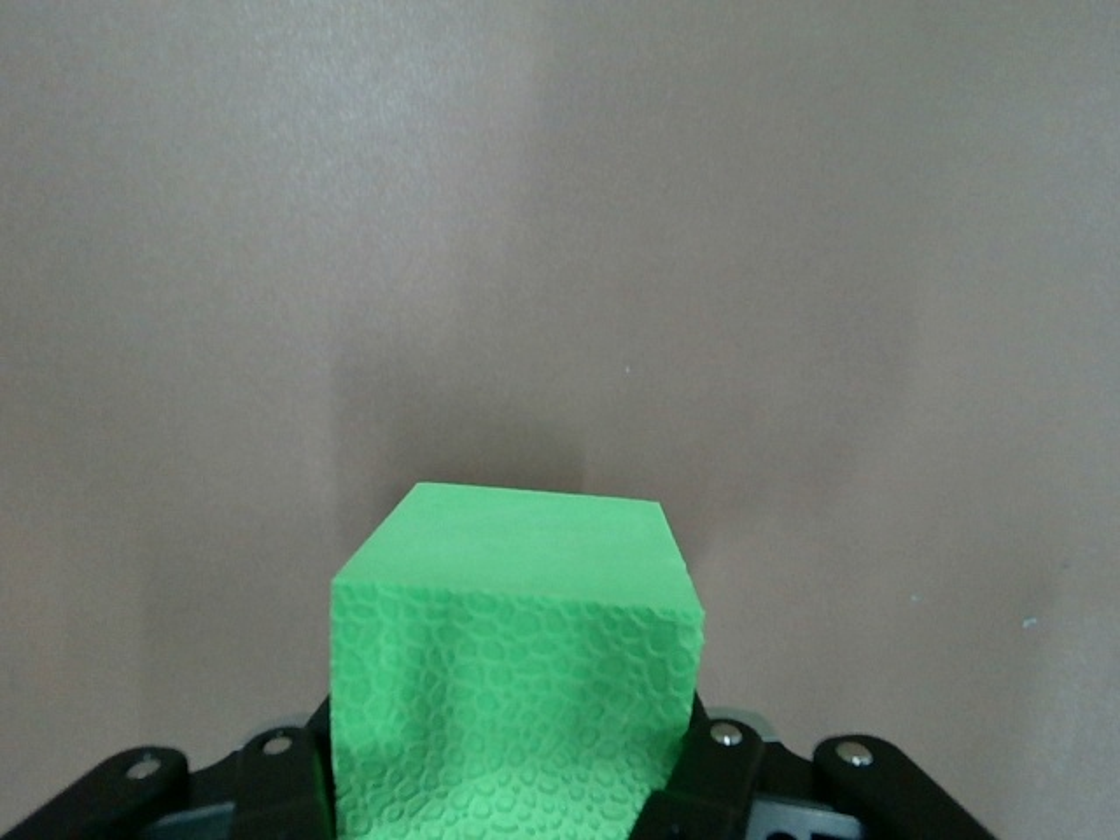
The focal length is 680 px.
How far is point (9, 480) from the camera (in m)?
0.165
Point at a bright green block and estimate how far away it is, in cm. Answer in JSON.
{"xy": [518, 629], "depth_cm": 10.0}
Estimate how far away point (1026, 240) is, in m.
0.178
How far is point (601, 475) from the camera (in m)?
0.179
